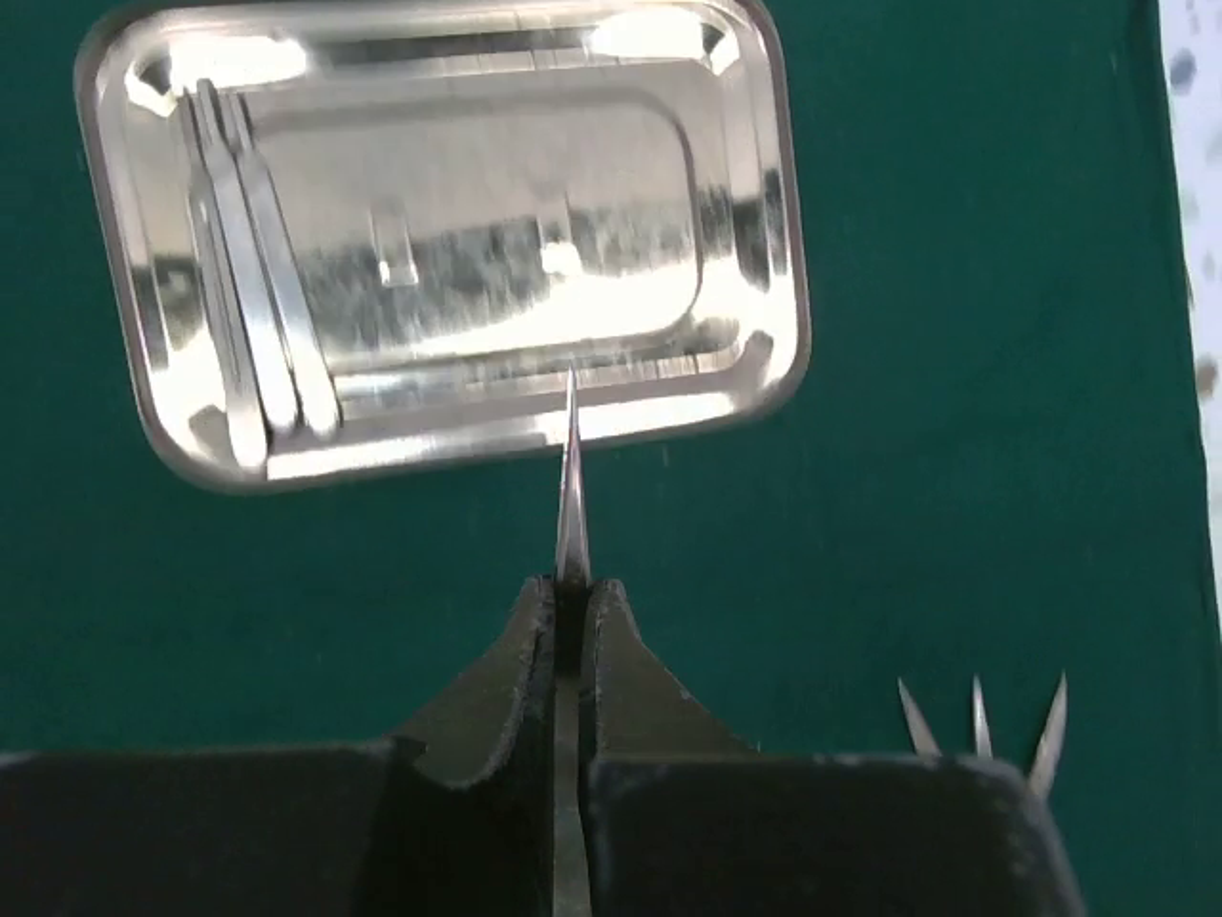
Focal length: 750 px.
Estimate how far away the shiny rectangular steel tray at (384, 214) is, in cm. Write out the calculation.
Real span ≈ 25.1 cm
Edge pixels: (112, 261), (793, 182)
Apparent span = √((793 − 112)² + (261 − 182)²) = 686 px
Depth = focal length × real span ÷ apparent span = 750 × 25.1 ÷ 686 = 27.4 cm
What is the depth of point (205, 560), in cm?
26.9
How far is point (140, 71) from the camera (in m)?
0.251
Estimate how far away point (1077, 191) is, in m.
0.315
